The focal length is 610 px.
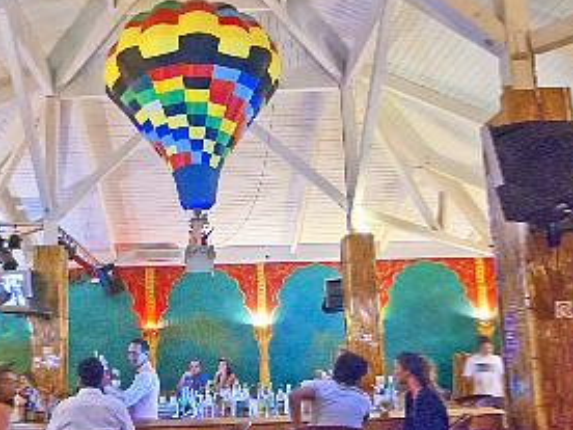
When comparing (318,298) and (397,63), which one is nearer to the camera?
(397,63)

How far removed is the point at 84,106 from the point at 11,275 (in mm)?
3113

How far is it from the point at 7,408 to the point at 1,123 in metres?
7.26

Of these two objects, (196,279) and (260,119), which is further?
(196,279)

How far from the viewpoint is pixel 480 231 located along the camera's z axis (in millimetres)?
11775

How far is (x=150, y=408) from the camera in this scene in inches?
196

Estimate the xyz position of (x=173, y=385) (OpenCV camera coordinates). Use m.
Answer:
(-2.36, 3.53, 12.22)

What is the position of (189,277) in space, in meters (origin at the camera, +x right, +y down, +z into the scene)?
(-2.10, 1.35, 12.95)

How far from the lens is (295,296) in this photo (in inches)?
519

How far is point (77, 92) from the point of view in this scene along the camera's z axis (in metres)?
8.59

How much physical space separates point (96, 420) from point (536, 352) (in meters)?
2.64

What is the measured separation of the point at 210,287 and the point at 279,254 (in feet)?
5.29

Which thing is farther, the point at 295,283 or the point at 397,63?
the point at 295,283

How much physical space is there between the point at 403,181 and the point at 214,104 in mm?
6150

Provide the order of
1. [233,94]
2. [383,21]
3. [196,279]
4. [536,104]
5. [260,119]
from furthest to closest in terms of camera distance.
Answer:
[196,279] > [260,119] > [383,21] > [233,94] > [536,104]

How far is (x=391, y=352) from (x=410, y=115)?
4.89m

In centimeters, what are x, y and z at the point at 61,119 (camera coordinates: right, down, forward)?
(-356, -148, 947)

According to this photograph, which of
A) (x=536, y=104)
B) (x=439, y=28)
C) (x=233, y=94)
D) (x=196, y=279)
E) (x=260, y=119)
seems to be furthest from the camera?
(x=196, y=279)

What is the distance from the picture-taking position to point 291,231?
12564 millimetres

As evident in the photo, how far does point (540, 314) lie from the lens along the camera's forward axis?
12.9ft

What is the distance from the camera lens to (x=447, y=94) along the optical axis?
9334 mm

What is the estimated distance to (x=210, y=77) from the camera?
5.01m

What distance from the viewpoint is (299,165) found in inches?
360
